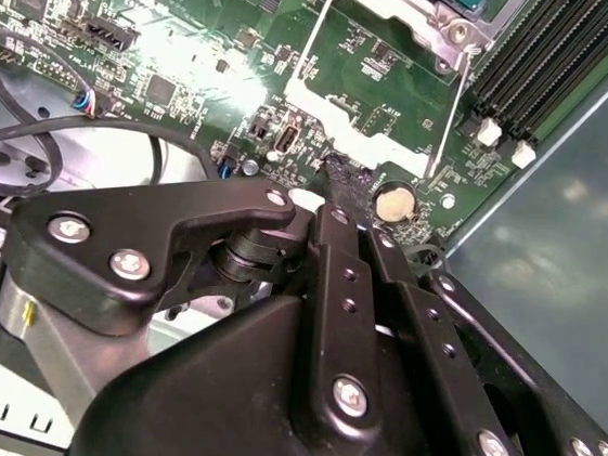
Estimate the camera's range to the green board at (173, 60). Answer in metres. Return JSON.

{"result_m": 0.18}

Depth comparison between the coin battery at (393, 203) and the cover at (396, 4): which is farther? Return JSON.

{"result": "coin battery"}

What's the distance to point (563, 316) from the camera position in metres? Return JSON.

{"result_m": 0.15}

What's the z-distance of point (116, 59) from the camera in metres? Return JSON.

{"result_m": 0.18}

What's the distance to point (260, 8) from the camera position in metres? Return JSON.

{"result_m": 0.17}

How much greater is the camera distance to point (333, 213) than to point (149, 369) in metres? Return JSON.

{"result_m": 0.06}

